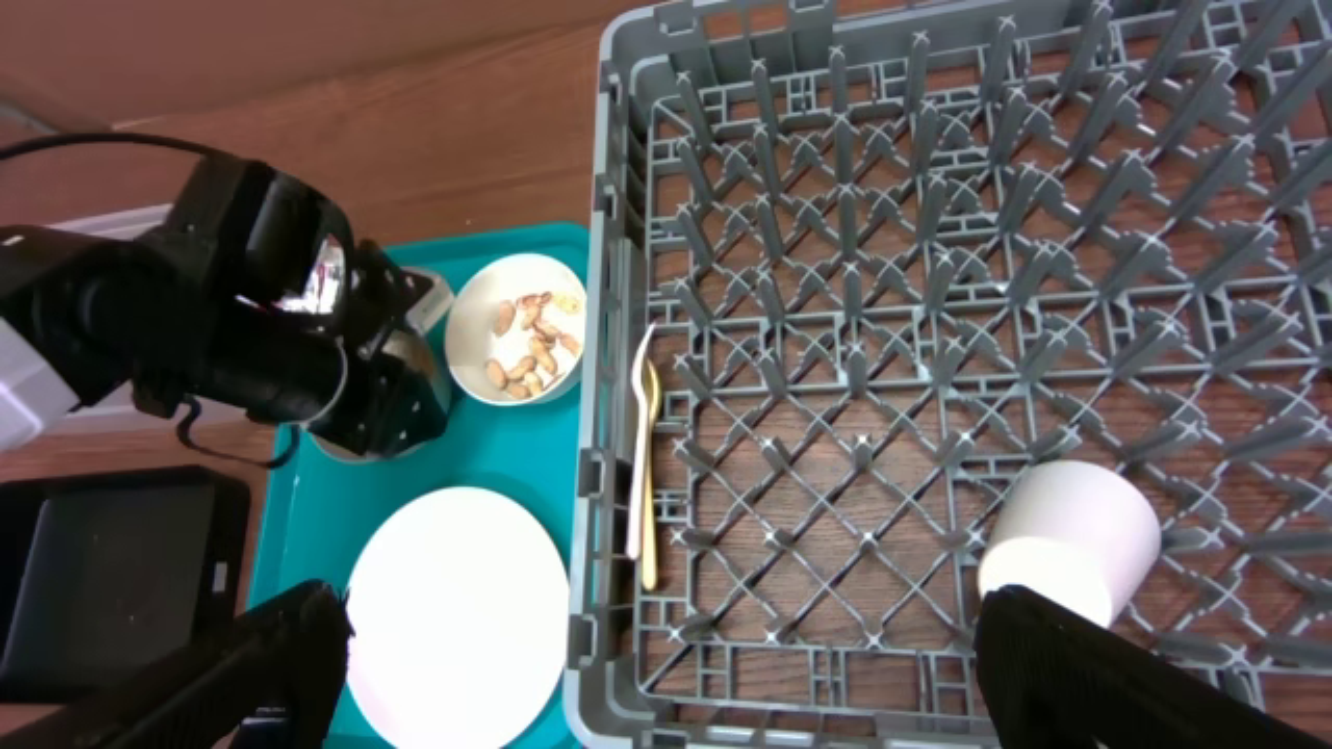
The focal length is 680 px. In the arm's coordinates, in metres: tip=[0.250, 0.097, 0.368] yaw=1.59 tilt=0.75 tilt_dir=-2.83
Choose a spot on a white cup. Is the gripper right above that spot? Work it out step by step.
White cup: at (1074, 539)
Spot straight below the gripper: (807, 579)
Gap right in the image ≈ 0.128 m
Gap up in the image ≈ 0.021 m
Image right, in the arm's axes = (cos(yaw), sin(yaw)) = (cos(1.59), sin(1.59)) = (-0.019, 1.000)
Image up, in the arm's axes = (-sin(yaw), cos(yaw)) = (-1.000, -0.019)
Move = gap right × image right + gap up × image up = 0.128 × (-0.019, 1.000) + 0.021 × (-1.000, -0.019) = (-0.023, 0.128) m
New position = tip + move = (0.250, 0.097) + (-0.023, 0.128) = (0.227, 0.225) m
Length of the move = √((-0.023)² + 0.128²) = 0.130 m
Lined up (within 0.02 m)? 0.130 ≥ 0.02, so no
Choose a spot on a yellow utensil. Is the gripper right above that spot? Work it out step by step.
Yellow utensil: at (650, 371)
Spot straight below the gripper: (807, 579)
Gap right in the image ≈ -0.098 m
Gap up in the image ≈ 0.138 m
Image right, in the arm's axes = (cos(yaw), sin(yaw)) = (cos(1.59), sin(1.59)) = (-0.019, 1.000)
Image up, in the arm's axes = (-sin(yaw), cos(yaw)) = (-1.000, -0.019)
Move = gap right × image right + gap up × image up = -0.098 × (-0.019, 1.000) + 0.138 × (-1.000, -0.019) = (-0.136, -0.101) m
New position = tip + move = (0.250, 0.097) + (-0.136, -0.101) = (0.114, -0.004) m
Length of the move = √((-0.136)² + (-0.101)²) = 0.169 m
Lined up (within 0.02 m)? 0.169 ≥ 0.02, so no
